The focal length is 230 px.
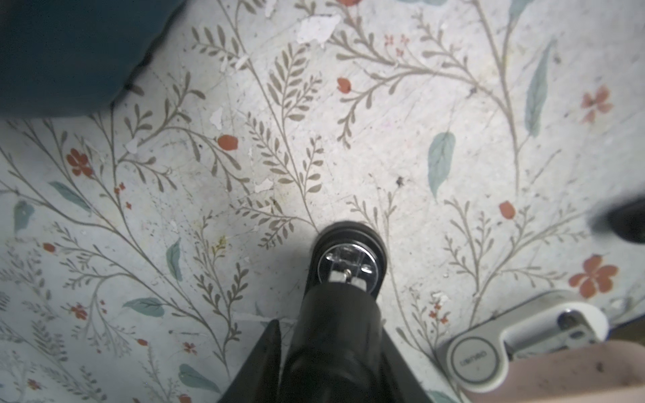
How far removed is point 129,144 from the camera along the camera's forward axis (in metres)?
0.121

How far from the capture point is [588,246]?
9.8 centimetres

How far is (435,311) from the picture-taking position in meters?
0.117

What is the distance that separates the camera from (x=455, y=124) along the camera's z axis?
94 mm

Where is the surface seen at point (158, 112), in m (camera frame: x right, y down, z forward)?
(-0.082, -0.042, 0.113)

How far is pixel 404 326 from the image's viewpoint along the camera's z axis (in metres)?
0.122

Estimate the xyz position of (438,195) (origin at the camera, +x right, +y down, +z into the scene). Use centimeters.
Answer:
(5.2, -0.2, 10.2)

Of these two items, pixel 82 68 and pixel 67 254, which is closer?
pixel 82 68

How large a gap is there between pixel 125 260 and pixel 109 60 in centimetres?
11.0

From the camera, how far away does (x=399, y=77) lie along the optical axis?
0.092m

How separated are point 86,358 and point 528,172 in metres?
0.308

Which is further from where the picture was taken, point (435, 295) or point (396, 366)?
point (435, 295)

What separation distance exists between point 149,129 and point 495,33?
0.158 metres

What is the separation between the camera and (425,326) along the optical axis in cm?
12.0

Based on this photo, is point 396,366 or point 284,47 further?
point 284,47

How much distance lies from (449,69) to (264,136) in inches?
3.25

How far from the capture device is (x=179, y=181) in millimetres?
122

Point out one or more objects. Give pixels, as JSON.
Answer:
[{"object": "black stapler", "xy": [345, 279]}]
